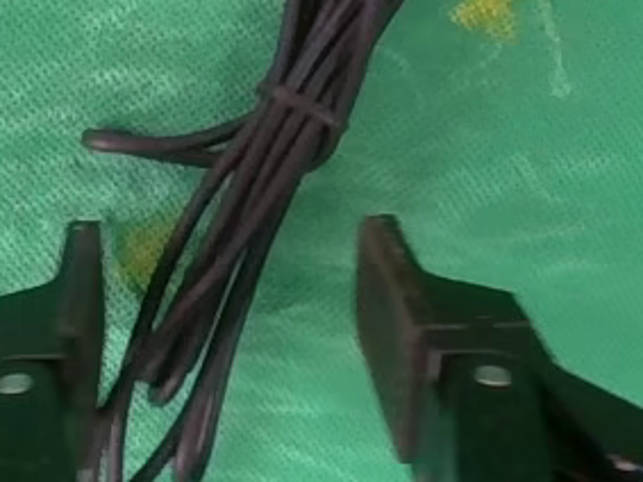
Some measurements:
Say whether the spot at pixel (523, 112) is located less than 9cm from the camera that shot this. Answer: no
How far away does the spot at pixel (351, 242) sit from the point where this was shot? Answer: 19.6cm
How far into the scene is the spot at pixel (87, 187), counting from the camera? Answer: 17.9cm
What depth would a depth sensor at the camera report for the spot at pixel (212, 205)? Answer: 18.3cm
